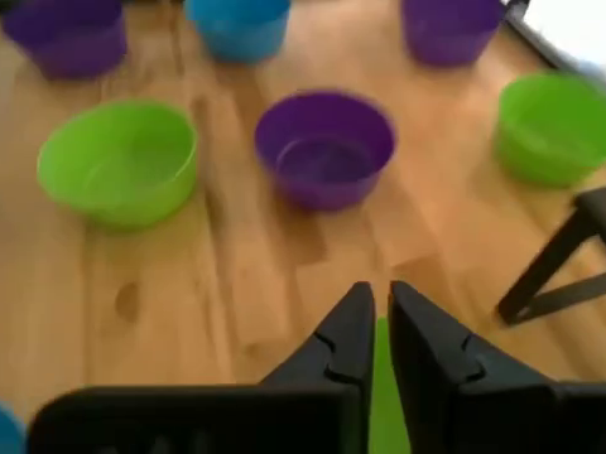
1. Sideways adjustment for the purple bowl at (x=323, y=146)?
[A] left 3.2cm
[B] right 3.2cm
[A]
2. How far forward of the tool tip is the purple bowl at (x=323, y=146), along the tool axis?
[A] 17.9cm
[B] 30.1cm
[B]
